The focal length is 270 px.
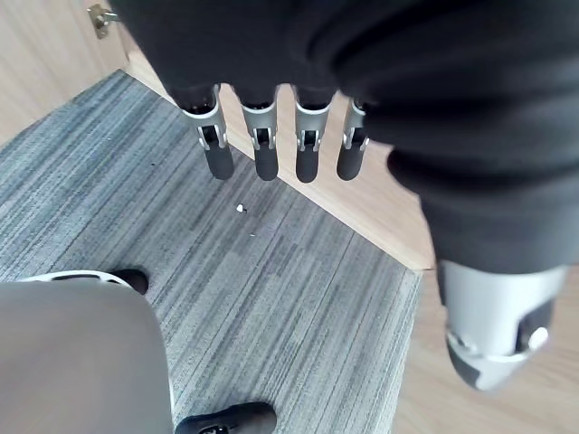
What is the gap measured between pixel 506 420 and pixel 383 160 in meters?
0.445

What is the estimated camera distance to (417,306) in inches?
27.71

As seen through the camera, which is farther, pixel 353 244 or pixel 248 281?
pixel 353 244

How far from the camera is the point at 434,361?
0.571m

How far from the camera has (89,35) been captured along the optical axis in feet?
1.414

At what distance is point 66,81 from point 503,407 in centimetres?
89.0

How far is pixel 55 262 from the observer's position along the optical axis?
0.488 meters

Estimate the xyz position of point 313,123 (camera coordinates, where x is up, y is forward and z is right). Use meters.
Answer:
(0.052, 0.141, 0.009)

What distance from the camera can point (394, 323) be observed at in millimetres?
699

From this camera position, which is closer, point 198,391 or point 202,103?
point 202,103

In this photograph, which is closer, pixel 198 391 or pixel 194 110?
pixel 194 110

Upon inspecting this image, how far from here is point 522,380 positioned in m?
0.420

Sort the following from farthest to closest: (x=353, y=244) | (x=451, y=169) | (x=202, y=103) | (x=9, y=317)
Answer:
(x=353, y=244)
(x=9, y=317)
(x=202, y=103)
(x=451, y=169)

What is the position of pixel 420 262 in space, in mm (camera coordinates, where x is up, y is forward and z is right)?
(-98, 702, 316)

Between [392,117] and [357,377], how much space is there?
2.327ft

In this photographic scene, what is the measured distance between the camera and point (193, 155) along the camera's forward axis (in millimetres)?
607

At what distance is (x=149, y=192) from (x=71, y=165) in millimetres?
142

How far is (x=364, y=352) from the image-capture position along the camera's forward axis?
2.153ft

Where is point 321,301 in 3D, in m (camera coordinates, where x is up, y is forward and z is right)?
(-0.182, 0.645, 0.058)

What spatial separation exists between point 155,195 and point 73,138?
0.596 feet

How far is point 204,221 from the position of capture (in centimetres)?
58.7

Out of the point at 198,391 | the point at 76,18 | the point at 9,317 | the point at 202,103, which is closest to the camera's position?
the point at 202,103

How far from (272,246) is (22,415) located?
51.8 centimetres
